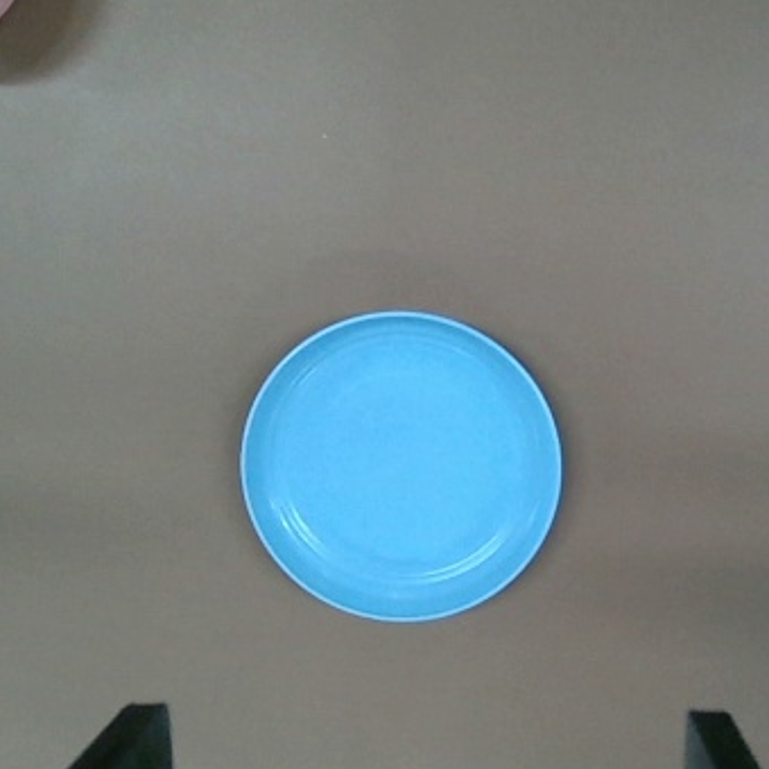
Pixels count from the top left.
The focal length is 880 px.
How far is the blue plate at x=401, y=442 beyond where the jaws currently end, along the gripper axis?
39.6 cm.
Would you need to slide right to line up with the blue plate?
No.
